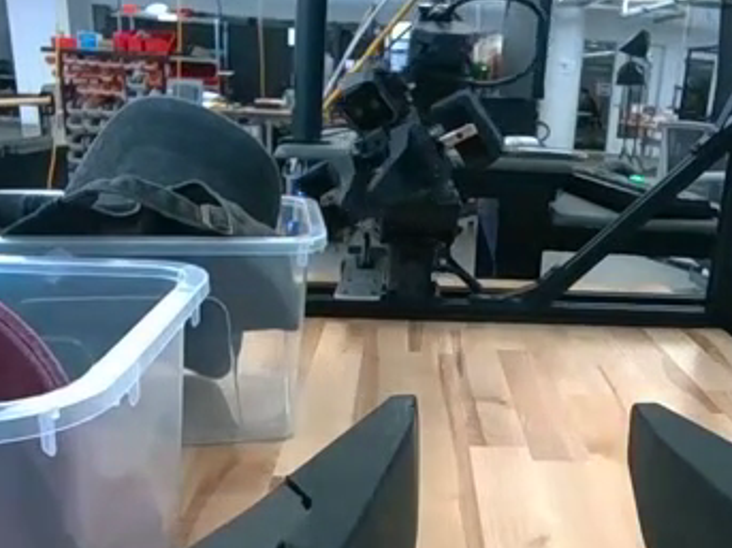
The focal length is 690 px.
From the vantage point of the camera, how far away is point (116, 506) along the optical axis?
1.011 feet

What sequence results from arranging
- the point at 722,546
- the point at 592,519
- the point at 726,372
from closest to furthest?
the point at 722,546 < the point at 592,519 < the point at 726,372

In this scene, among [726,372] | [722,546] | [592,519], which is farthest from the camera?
[726,372]

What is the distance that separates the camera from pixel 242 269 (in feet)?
1.660

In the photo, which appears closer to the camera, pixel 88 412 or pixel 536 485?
pixel 88 412

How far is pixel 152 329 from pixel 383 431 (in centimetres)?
24.1

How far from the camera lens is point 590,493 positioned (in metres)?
0.491

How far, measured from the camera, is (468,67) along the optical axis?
0.596 meters

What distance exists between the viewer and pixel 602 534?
0.444m

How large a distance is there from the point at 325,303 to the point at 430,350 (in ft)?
0.585

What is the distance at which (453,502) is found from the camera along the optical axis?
482 mm

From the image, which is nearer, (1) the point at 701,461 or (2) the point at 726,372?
(1) the point at 701,461

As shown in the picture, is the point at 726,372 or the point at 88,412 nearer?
the point at 88,412

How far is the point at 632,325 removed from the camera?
33.84 inches

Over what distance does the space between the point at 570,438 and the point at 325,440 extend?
0.679 ft

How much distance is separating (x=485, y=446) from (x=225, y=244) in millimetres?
260

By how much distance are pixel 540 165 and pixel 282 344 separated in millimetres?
851

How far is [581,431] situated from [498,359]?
0.548 ft

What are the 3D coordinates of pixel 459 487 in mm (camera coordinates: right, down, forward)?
(70, 158, 500)

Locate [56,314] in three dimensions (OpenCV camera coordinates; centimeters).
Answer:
(-18.6, 2.6, 45.2)

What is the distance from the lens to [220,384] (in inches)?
20.71

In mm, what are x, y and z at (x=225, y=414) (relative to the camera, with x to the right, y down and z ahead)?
(-104, 107, 537)

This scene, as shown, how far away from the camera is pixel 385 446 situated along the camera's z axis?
8.6 cm
